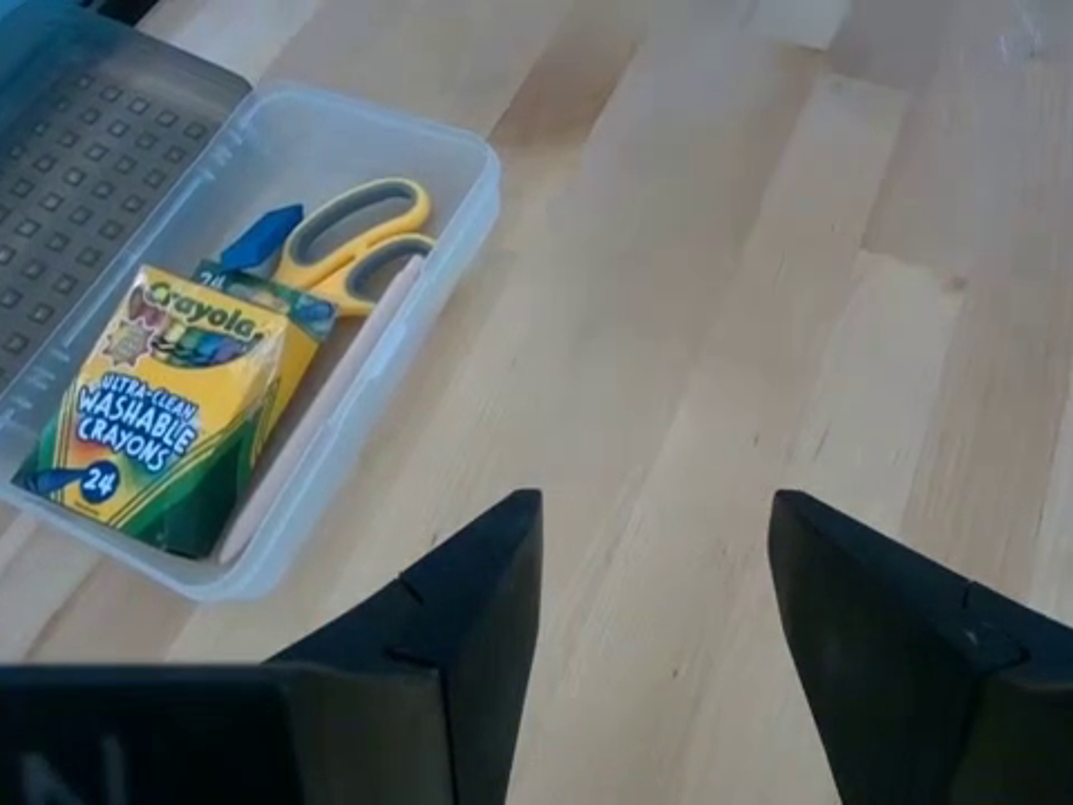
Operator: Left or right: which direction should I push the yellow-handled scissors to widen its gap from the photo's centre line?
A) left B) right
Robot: A
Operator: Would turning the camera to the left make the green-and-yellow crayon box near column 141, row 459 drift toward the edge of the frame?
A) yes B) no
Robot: B
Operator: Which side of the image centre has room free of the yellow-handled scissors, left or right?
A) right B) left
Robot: A
